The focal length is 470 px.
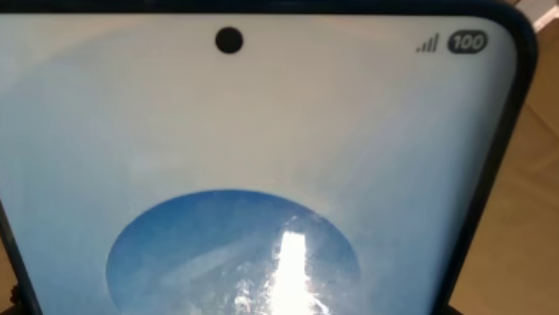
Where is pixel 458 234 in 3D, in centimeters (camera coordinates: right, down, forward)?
(2.8, 1.2, 7.6)

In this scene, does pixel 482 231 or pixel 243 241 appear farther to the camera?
pixel 482 231

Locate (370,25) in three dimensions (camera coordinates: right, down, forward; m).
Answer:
(0.011, -0.016, 0.059)

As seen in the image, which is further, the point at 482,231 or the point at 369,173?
the point at 482,231

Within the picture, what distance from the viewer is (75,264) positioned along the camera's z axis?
0.245 feet

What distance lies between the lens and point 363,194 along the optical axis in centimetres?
7.1

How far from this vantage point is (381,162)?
0.069 meters

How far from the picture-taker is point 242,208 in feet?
0.234

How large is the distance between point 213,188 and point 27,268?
36mm

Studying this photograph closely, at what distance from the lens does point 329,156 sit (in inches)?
2.66

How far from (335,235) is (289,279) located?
1.2cm

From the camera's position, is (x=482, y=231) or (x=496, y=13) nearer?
(x=496, y=13)

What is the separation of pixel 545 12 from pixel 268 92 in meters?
0.457

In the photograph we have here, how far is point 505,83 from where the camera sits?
0.063 m

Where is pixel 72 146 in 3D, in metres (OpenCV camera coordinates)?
(-0.030, -0.002, 0.064)

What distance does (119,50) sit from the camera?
0.058 meters

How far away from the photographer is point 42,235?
0.072 m

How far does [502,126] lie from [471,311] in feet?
3.148

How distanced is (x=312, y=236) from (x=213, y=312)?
0.023 meters

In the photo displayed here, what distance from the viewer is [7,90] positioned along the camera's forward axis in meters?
0.060
